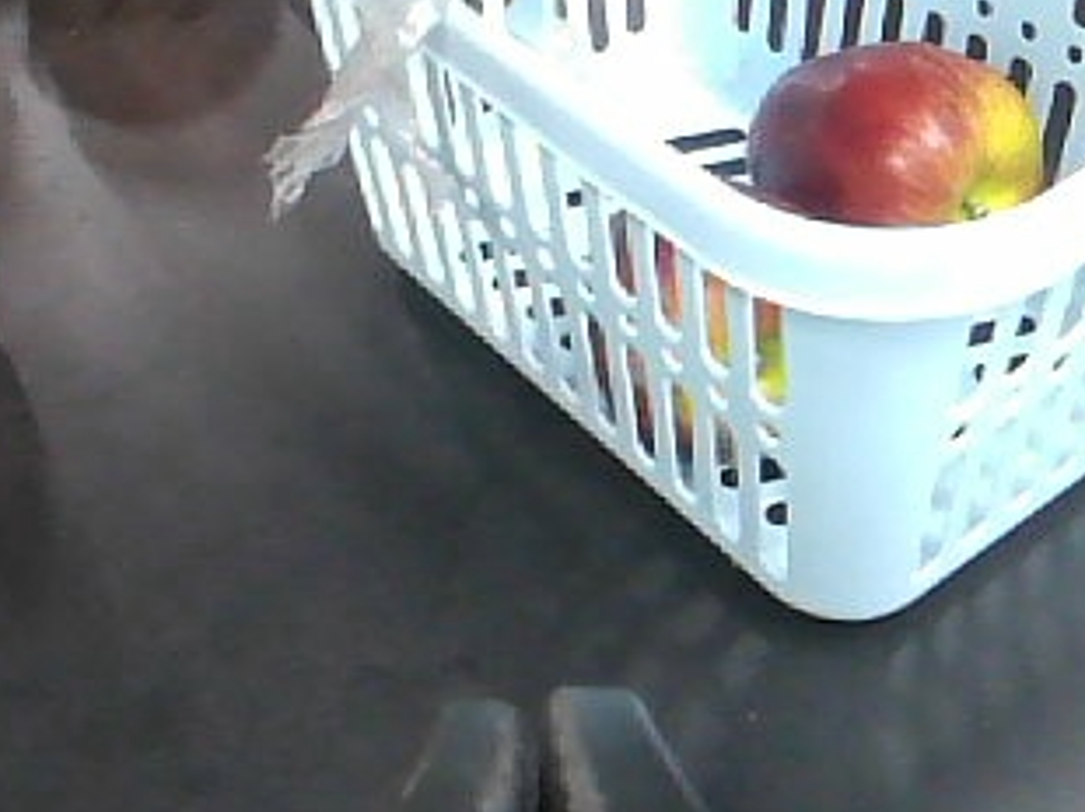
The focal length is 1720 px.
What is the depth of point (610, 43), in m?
0.598
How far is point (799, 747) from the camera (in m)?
0.422
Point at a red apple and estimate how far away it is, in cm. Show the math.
Pixel: (887, 131)
Opposite edges: (750, 133), (1041, 133)
Size in the image = 1041 - 750 = 291 px
Real size ≈ 8.0 cm
Distance = focal length · real size / size in the image = 1720 · 8.0 / 291 = 47.3 cm
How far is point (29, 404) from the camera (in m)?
0.528
